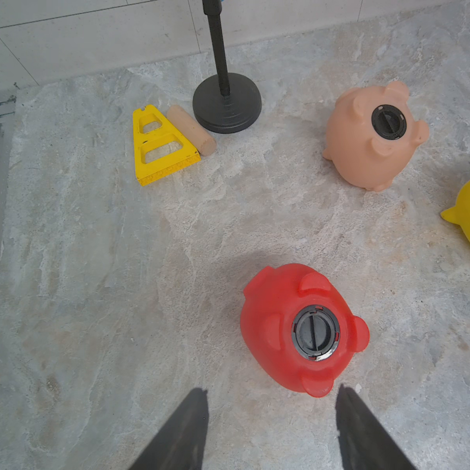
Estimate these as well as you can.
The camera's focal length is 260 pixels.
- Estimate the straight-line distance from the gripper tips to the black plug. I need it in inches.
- About 5.4 inches.
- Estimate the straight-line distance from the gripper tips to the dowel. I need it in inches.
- About 15.1 inches.
